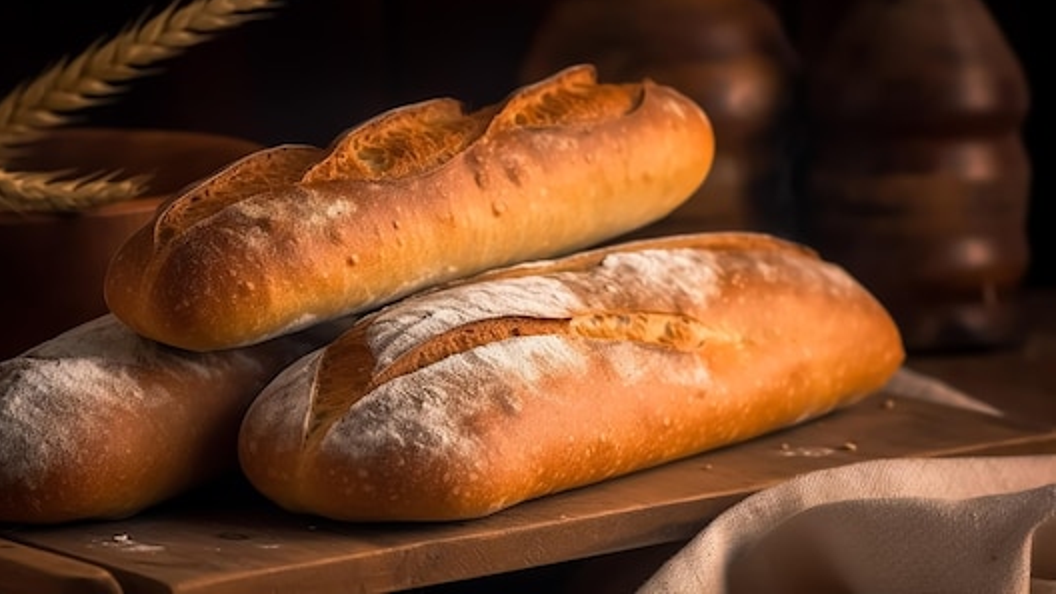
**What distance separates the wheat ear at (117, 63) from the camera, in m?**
1.29 m.

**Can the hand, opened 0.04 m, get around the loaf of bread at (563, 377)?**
No.

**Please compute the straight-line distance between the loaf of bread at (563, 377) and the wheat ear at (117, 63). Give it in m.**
0.26 m.

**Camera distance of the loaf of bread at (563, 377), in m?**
1.13 m.

